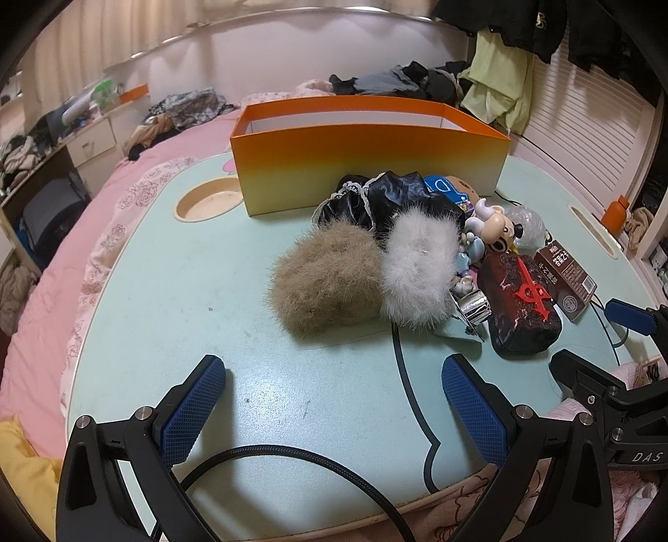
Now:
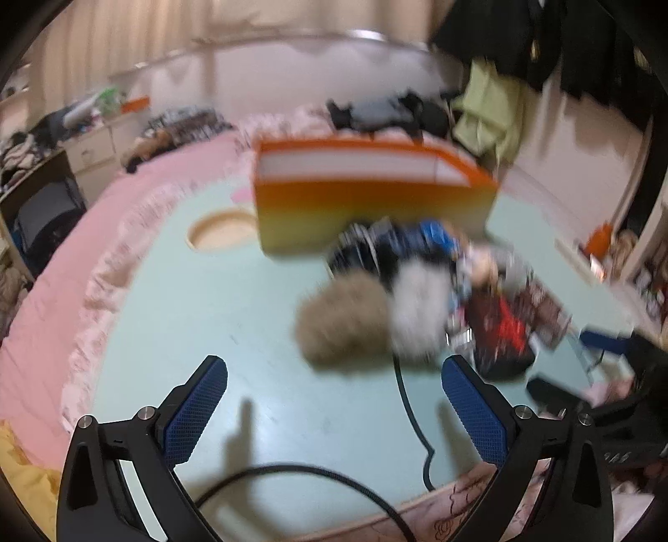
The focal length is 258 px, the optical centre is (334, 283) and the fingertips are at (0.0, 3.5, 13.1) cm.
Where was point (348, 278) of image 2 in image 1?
[332, 230]
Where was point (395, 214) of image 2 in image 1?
[394, 169]
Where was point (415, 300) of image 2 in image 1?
[413, 254]
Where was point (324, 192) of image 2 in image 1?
[311, 145]
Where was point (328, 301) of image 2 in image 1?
[307, 258]
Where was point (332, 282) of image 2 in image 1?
[314, 236]
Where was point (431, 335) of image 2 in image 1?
[434, 296]
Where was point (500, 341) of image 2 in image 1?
[521, 306]
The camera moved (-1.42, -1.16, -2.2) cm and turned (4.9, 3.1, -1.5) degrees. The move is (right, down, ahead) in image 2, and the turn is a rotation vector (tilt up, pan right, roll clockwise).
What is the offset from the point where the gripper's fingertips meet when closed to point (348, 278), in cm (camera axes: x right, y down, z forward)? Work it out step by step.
Match in image 1: (332, 230)
Lens distortion: small
Corrected for the turn = (332, 230) rotated by (-4.9, -3.1, 1.5) degrees = (319, 252)
Shift in x = 319 − 348 = -29 px
Pixels from centre = 319 − 334 = -15 px
Depth = (focal length × move right − pixels from centre × move ahead) / shift = (258 × (-1.42) − (-15) × (-2.2)) / (-29) = (-366.36 − 33) / (-29) = -399.36 / (-29) = 13.8 cm
Right of the camera = (x − centre x) × depth / focal length = (348 − 334) × 13.8 / 258 = 0.7 cm
Down from the camera = (y − centre y) × depth / focal length = (278 − 283) × 13.8 / 258 = -0.3 cm
Offset = (right, down, depth) − fingertips = (0.7, -0.3, 13.8) − (0.0, 3.5, 13.1) = (0.7, -3.8, 0.7) cm
Would the fingertips close on that exact spot? no
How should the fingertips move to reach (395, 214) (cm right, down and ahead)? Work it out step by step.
Match in image 1: (394, 169)
Lens distortion: too large to triangulate
Depth by eye ≈ 21.1 cm
Right of the camera ≈ 5.2 cm
Down from the camera ≈ -5.9 cm
Offset = (right, down, depth) − fingertips = (5.2, -5.9, 21.1) − (0.0, 3.5, 13.1) = (5.2, -9.4, 8.0) cm
Would the fingertips close on that exact spot? no
